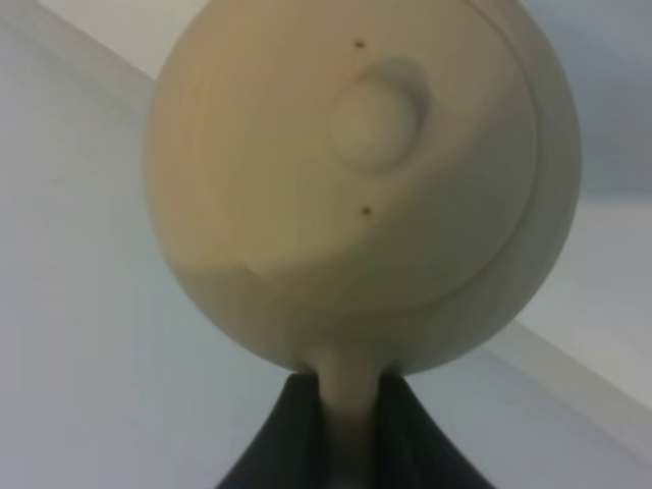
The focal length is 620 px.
**Question:** How far back from the lens is the spot at (36, 138), in meters? Digits only.
**Answer:** 0.387

**Question:** Checking: how far is the spot at (585, 28) from my camera right now, in meters? Digits only.
**Answer:** 0.171

**Question:** What's the camera depth reading for the spot at (111, 340), in meters? Digits only.
**Answer:** 0.378

**Question:** Could you work out the distance between the spot at (585, 28) and the spot at (1, 191), in meters? Digits only.
**Answer:** 0.347

**Question:** Checking: how far is the spot at (36, 138) from the spot at (111, 340), in meters? Digits only.
**Answer:** 0.134

**Question:** Depth estimate for the spot at (60, 186), please. Report lengths in meters. Digits only.
**Answer:** 0.383

**Question:** How far from the camera would you say the spot at (31, 147) is, in meters? Digits only.
**Answer:** 0.386

